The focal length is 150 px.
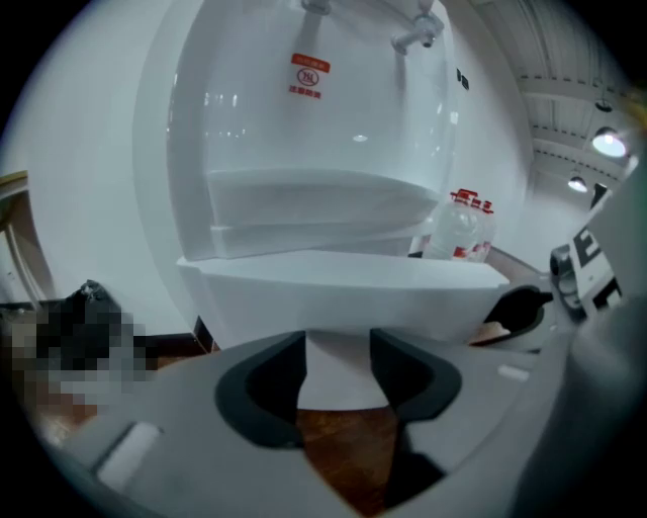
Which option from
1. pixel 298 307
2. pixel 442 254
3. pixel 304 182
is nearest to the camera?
pixel 304 182

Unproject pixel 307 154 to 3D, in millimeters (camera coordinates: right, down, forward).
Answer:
(-16, -84, 111)

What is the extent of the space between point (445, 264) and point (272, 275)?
0.139m

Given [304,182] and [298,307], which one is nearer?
[304,182]

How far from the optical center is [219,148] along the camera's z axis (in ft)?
0.228

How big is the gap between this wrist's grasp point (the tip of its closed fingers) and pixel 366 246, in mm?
82

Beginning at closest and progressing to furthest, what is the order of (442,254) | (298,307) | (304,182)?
1. (304,182)
2. (298,307)
3. (442,254)

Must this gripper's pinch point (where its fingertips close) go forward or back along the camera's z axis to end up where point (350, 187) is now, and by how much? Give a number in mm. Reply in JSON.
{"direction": "back", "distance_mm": 24}

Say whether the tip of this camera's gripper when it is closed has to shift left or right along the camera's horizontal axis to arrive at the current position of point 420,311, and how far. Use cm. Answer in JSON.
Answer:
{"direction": "right", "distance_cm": 6.1}

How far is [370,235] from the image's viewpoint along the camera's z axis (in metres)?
0.137

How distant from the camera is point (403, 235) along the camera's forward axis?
0.159 meters

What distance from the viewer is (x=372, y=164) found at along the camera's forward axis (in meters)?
0.136

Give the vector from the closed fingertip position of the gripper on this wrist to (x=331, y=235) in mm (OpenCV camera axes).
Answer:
(-5, -70, 9)

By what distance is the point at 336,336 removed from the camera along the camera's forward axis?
0.106 metres

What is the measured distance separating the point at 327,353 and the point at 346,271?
0.239 ft

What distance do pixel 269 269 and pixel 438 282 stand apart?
0.404 feet

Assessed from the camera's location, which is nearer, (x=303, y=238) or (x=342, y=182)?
(x=342, y=182)

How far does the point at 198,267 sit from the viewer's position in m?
0.084

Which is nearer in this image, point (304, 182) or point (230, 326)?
point (304, 182)

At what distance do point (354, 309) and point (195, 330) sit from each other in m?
0.430

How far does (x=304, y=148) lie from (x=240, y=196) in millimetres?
69

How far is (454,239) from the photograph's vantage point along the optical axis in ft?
2.013

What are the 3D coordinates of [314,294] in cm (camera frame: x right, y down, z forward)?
(-0.8, 2.6, 9.6)

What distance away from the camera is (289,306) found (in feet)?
0.325

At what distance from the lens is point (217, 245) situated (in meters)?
0.089

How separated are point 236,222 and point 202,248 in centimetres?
3.1

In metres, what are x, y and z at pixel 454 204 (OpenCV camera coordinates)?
(0.649, -0.260, 0.618)
